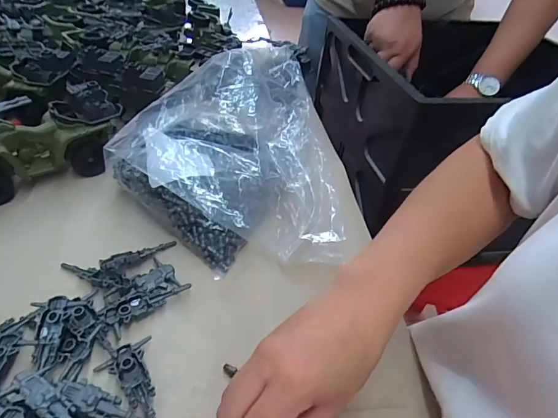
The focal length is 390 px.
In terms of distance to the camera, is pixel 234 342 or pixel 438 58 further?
pixel 438 58

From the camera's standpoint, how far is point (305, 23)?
1130mm

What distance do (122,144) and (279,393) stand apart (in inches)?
12.03

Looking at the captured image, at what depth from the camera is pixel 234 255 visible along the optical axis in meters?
0.41

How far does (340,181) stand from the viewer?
0.56 metres

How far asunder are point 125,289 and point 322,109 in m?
0.71

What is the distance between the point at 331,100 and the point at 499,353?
71.7 cm

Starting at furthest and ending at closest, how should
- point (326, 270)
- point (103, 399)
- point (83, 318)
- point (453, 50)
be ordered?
point (453, 50), point (326, 270), point (83, 318), point (103, 399)

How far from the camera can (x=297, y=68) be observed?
0.48 meters

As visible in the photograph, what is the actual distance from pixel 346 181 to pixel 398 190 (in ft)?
0.39

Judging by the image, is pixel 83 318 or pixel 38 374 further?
pixel 83 318

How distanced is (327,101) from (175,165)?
0.59 meters

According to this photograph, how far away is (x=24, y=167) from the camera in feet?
1.46

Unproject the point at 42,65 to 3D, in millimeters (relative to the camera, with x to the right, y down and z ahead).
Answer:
(-322, -195, 510)

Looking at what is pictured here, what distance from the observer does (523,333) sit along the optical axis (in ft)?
0.71

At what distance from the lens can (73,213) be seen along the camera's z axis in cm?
47.4

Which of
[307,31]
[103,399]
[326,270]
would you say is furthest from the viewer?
[307,31]

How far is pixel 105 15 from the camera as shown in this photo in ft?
2.38

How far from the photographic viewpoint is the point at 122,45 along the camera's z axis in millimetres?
650

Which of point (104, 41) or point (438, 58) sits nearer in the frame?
point (104, 41)

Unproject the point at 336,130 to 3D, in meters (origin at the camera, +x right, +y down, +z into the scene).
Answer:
(0.116, -0.160, 0.815)

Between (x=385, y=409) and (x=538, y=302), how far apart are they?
0.477 ft

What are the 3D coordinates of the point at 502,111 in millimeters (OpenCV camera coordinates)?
(192, -84, 356)
